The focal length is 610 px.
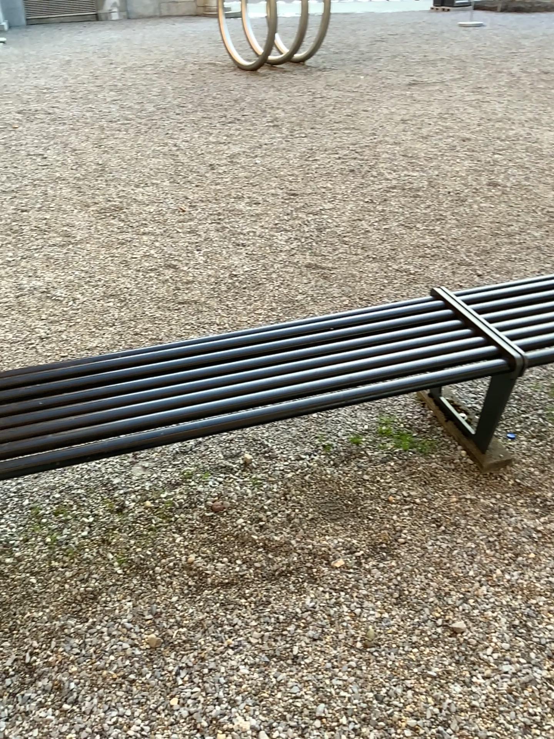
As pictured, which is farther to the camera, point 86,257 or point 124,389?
point 86,257

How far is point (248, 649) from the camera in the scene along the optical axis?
5.31 feet

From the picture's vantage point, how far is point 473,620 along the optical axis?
168cm

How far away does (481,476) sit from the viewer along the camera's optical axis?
2170mm

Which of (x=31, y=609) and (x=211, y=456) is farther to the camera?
(x=211, y=456)

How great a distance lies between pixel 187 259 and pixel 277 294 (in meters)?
0.75

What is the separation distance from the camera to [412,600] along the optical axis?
1.74 metres

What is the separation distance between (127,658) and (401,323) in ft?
4.50

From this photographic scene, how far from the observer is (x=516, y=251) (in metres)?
3.81

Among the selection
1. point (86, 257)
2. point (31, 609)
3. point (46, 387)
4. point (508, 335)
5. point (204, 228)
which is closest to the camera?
point (31, 609)

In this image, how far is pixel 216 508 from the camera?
2064mm

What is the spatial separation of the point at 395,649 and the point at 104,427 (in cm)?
98

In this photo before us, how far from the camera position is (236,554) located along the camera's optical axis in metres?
1.89

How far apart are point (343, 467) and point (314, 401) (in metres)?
0.53

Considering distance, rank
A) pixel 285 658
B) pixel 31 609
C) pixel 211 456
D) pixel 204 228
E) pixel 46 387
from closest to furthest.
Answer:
pixel 285 658
pixel 31 609
pixel 46 387
pixel 211 456
pixel 204 228

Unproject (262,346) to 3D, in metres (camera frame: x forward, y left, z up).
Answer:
(2.06, 0.04, 0.05)

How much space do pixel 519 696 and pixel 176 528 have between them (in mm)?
1087

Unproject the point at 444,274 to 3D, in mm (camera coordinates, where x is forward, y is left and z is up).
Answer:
(3578, -990, 512)

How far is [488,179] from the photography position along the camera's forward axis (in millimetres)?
4988

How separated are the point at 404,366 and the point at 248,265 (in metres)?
2.00

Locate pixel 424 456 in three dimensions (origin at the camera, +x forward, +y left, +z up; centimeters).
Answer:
(228, -55, -35)

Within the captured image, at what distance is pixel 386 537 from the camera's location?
6.37 feet

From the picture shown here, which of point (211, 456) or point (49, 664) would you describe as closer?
point (49, 664)
